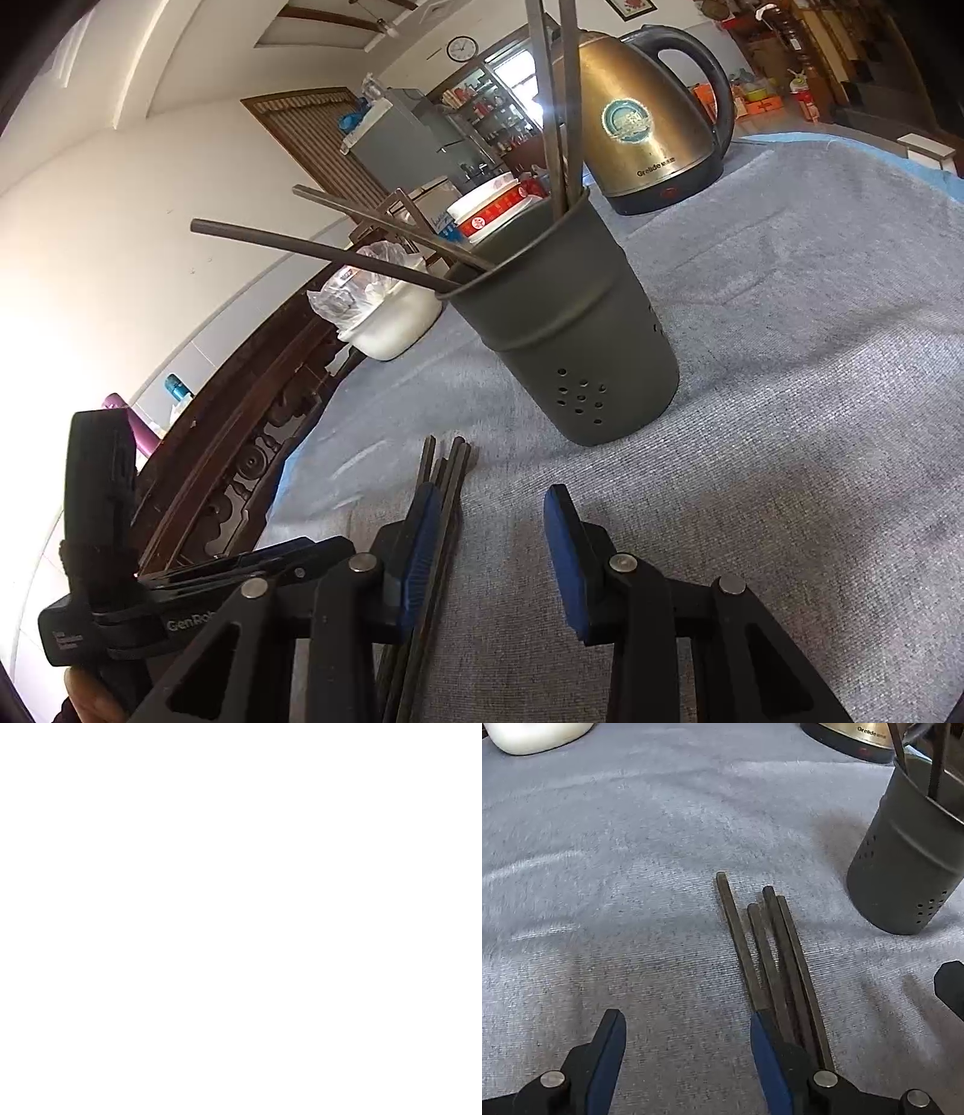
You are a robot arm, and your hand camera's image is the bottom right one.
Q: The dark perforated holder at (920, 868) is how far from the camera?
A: Approximately 159 mm.
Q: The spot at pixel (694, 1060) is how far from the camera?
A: Approximately 144 mm.
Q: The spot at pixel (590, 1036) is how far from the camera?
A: Approximately 143 mm.
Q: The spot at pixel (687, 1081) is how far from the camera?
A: Approximately 138 mm.
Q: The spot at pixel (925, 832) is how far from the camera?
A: Approximately 144 mm.
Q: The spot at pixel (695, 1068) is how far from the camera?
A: Approximately 142 mm.
